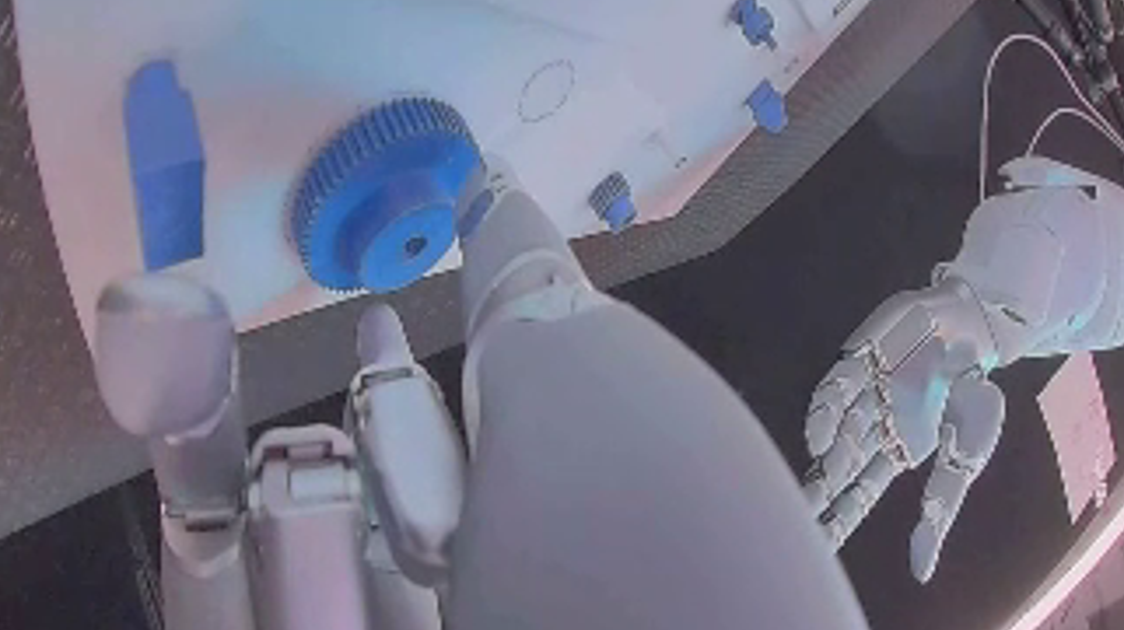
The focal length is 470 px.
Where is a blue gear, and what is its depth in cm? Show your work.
Pixel: (386, 197)
Endpoints: (309, 274), (463, 121)
Size in pixels = sqrt((463 - 309)**2 + (274 - 121)**2) = 217 px
True size ~ 5.4 cm
Distance = focal length * true size / size in pixels = 470 * 5.4 / 217 = 11.7 cm
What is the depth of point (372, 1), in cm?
8.4
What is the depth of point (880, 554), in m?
0.87
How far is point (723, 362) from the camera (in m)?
0.96
